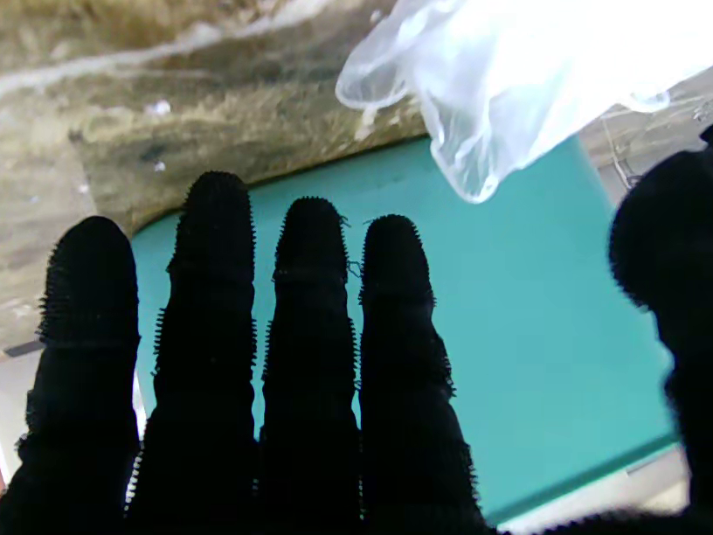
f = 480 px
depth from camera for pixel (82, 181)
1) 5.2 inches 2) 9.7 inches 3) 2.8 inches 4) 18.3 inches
1) 5.2 inches
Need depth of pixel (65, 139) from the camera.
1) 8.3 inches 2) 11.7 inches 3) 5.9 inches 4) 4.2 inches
4) 4.2 inches
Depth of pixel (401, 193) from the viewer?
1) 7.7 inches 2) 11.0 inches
1) 7.7 inches
